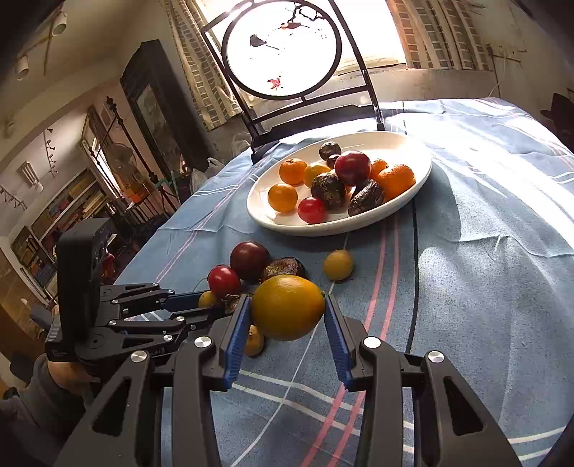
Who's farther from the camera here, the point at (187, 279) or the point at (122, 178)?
the point at (122, 178)
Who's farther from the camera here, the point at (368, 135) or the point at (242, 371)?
the point at (368, 135)
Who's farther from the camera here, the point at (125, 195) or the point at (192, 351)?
the point at (125, 195)
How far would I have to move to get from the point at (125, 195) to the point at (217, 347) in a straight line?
360.6 cm
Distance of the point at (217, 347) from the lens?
7.8 cm
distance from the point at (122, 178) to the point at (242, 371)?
324.2 cm
